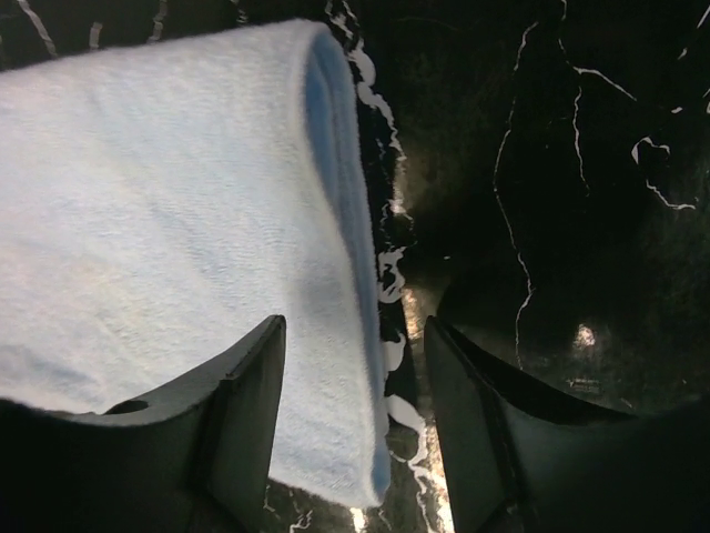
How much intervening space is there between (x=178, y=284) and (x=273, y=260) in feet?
0.187

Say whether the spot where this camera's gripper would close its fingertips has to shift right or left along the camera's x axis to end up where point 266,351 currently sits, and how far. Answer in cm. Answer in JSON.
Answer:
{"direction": "left", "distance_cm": 2.4}

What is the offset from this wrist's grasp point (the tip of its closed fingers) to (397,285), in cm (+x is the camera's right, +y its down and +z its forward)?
(1.6, -1.4, 0.9)

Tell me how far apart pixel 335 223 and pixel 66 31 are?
0.484ft

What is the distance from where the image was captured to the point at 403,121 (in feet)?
0.445

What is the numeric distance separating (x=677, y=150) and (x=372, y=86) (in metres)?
0.086

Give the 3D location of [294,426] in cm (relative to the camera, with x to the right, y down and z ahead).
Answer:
(-2.7, 6.5, 18.0)

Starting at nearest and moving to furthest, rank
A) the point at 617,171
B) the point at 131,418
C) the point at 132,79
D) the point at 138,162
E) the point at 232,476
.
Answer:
the point at 131,418 → the point at 232,476 → the point at 617,171 → the point at 132,79 → the point at 138,162

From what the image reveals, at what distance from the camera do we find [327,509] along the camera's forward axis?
22.6 centimetres

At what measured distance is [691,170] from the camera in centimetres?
11.0

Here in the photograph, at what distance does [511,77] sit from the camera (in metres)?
0.119

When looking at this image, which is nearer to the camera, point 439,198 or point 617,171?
point 617,171

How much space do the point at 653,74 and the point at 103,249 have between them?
0.213 meters

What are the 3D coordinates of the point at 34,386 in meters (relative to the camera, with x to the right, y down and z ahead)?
(-0.199, 0.071, 0.263)

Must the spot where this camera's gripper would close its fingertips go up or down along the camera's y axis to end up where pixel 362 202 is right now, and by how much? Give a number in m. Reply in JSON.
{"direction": "up", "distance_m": 0.043}

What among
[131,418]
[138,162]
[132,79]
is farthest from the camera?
[138,162]

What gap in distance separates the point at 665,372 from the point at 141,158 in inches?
7.44

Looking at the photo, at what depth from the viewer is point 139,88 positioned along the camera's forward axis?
0.137 m

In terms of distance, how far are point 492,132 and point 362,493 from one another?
0.140 meters

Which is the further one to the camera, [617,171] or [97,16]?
[97,16]

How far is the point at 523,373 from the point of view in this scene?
9.4cm

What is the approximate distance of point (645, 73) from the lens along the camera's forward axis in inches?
4.21

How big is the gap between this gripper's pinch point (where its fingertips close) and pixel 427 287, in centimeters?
3.0

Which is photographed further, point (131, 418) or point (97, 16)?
point (97, 16)

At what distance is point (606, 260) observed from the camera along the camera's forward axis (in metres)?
0.127

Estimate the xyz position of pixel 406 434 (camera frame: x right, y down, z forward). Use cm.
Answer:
(2.0, 6.9, 18.4)

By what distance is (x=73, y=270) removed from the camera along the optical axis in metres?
0.213
